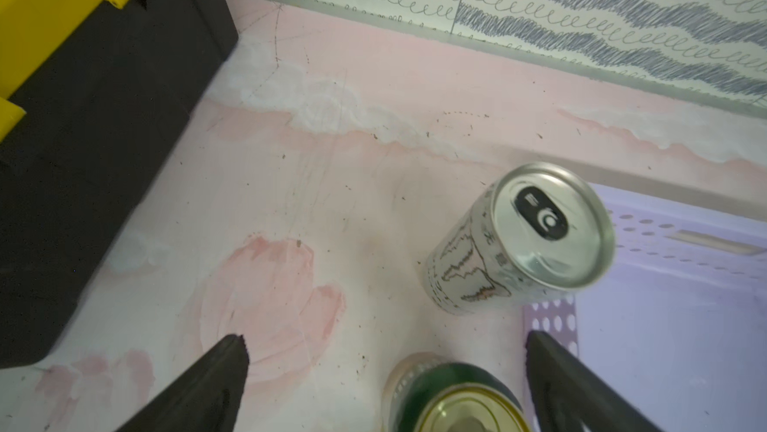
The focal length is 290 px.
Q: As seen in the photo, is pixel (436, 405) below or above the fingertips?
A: below
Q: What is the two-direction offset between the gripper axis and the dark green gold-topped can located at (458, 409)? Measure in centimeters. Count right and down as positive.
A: 3.1, 4.6
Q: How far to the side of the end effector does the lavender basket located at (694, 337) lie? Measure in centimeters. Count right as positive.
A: 26.5
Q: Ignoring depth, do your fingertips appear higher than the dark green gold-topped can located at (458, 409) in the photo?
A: yes
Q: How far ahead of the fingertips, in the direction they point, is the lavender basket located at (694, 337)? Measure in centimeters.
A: 10.4
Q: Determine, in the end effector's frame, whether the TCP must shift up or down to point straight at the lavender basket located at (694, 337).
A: down
